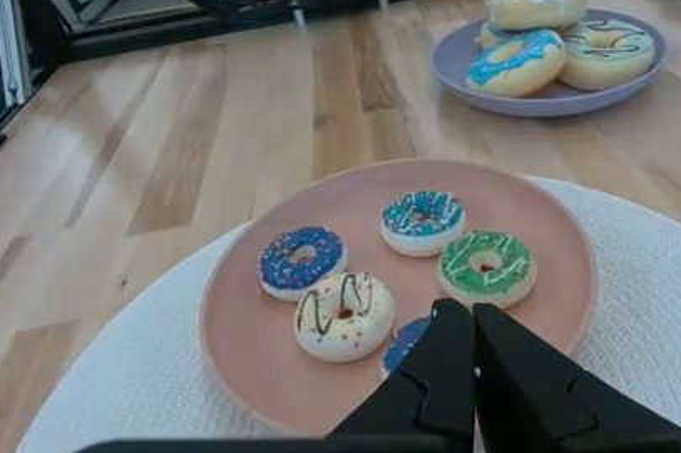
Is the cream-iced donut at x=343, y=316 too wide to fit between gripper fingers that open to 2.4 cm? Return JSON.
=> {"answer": true}
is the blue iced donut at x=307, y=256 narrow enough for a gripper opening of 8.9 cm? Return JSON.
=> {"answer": true}
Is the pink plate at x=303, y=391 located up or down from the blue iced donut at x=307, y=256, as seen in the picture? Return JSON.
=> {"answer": "down"}
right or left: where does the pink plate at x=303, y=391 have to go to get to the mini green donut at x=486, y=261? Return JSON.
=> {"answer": "right"}
